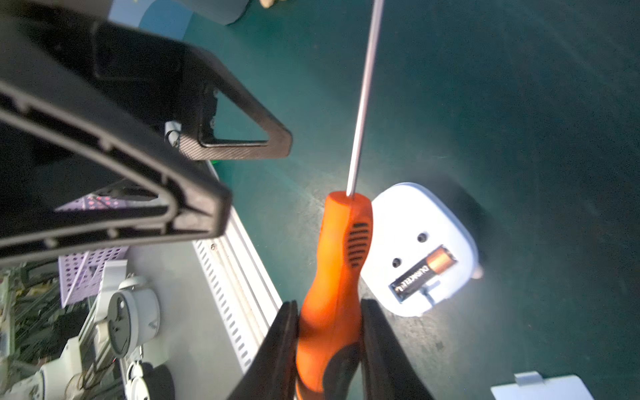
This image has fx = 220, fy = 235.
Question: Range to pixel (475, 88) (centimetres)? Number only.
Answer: 20.0

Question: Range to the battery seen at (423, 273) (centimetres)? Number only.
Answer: 18.0

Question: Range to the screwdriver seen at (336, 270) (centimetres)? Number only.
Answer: 7.6

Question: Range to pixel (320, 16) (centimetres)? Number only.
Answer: 29.4

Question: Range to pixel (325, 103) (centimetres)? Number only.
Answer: 28.2

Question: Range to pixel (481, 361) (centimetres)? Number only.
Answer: 18.8

